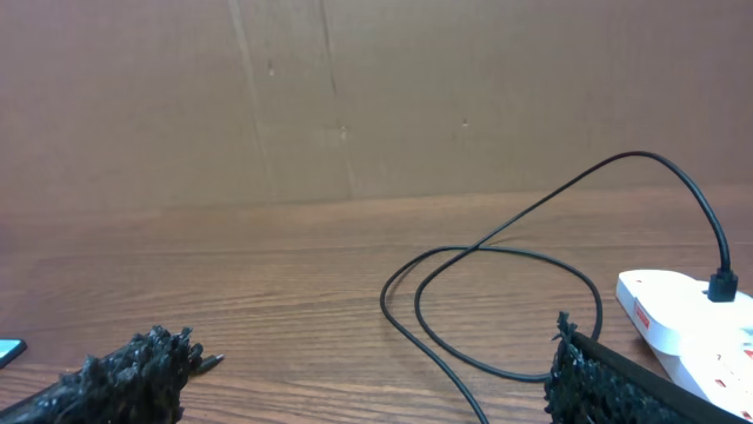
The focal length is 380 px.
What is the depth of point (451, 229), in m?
0.52
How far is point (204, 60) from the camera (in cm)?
60.8
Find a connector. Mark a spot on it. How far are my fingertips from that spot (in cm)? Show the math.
Where the fingertips would meet: at (372, 350), depth ≈ 9.5 cm
Connector: at (722, 284), depth ≈ 25.9 cm
Ahead = object depth - fingertip depth = 25.9 - 9.5 = 16.4 cm
Right of the fingertips ≈ 24.0 cm
Down from the fingertips ≈ 1.6 cm
Total distance = √(ahead² + right² + down²) = √(16.4² + 24.0² + 1.6²) = 29.1 cm
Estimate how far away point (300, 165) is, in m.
0.66
